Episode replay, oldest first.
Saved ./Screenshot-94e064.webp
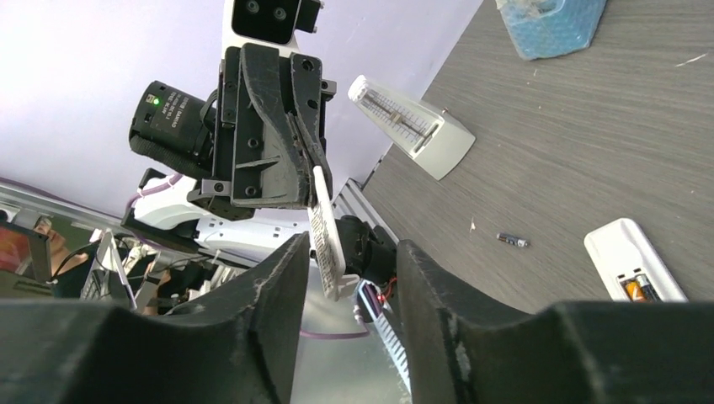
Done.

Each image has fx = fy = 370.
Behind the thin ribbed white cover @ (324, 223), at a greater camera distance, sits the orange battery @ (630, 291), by 16.7 centimeters.
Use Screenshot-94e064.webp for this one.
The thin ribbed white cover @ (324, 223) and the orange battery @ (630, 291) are 31.2 centimeters apart.
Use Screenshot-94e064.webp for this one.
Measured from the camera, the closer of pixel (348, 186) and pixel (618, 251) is pixel (618, 251).
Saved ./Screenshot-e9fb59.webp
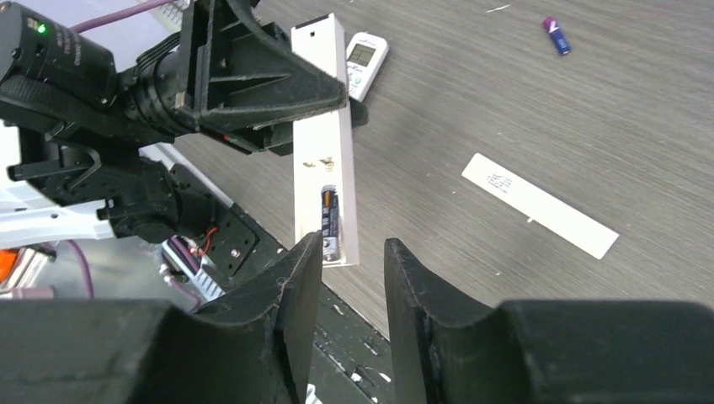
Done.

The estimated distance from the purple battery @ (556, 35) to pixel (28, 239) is 57.0 centimeters.
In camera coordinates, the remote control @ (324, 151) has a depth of 20.4 centimeters.
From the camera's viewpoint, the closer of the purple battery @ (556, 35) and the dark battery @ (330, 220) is the dark battery.
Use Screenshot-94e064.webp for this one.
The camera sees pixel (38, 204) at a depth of 65.8 centimeters.
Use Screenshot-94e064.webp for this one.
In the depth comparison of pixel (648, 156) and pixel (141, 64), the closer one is pixel (648, 156).
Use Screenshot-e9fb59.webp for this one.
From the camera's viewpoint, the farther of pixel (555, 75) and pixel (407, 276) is pixel (555, 75).
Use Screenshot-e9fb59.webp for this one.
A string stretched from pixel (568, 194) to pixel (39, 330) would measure 39.4 centimeters.
